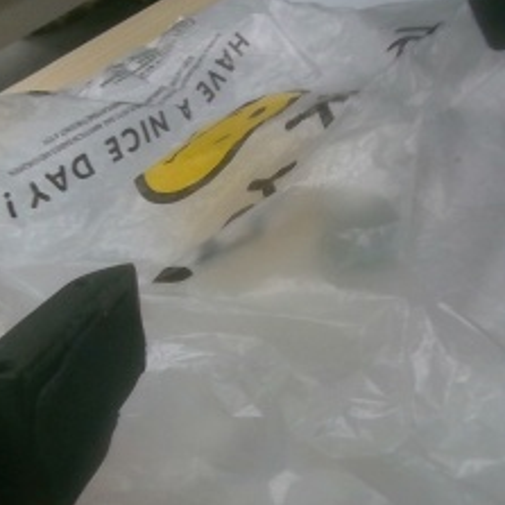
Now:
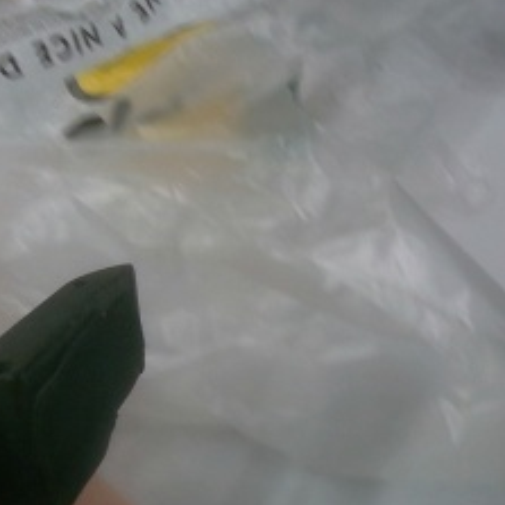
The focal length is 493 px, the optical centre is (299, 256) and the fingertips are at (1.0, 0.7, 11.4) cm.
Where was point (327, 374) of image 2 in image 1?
out of view
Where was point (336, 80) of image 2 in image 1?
[414, 177]
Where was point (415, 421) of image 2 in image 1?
out of view
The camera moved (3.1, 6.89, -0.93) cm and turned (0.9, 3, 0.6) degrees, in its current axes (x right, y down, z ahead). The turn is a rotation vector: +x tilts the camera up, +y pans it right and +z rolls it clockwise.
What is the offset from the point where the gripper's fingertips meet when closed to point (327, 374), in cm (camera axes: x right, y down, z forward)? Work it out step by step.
Match in image 1: out of view, so can't triangulate
Depth ≈ 19.6 cm
Right of the camera = (x − centre x) × depth ÷ focal length = (327 − 299) × 19.6 ÷ 493 = 1.1 cm
Down from the camera = (y − centre y) × depth ÷ focal length = (374 − 256) × 19.6 ÷ 493 = 4.7 cm
Offset = (right, down, depth) − fingertips = (1.1, 4.7, 19.6) − (1.0, 0.7, 11.4) = (0.1, 4.0, 8.2) cm
Is that point where the fingertips would close? no
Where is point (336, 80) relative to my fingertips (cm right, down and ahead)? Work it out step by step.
Match in image 1: (414, 177)
Lens distortion: small
Corrected for the turn = (414, 177) rotated by (-0.9, -3, -0.6) degrees = (386, 185)
Disparity in y = 185 − 80 = 105 px
Pixels from centre = 185 − 256 = -71 px
Depth = (focal length × move down − pixels from centre × move ahead) ÷ disparity = (493 × 6.89 − (-71) × (-0.93)) ÷ 105 = (3396.77 − 66.03) ÷ 105 = 3330.74 ÷ 105 = 31.7 cm
Right of the camera = (x − centre x) × depth ÷ focal length = (336 − 299) × 31.7 ÷ 493 = 2.4 cm
Down from the camera = (y − centre y) × depth ÷ focal length = (80 − 256) × 31.7 ÷ 493 = -11.3 cm
Offset = (right, down, depth) − fingertips = (2.4, -11.3, 31.7) − (1.0, 0.7, 11.4) = (1.4, -12.0, 20.3) cm
Is that point where the fingertips would close? no
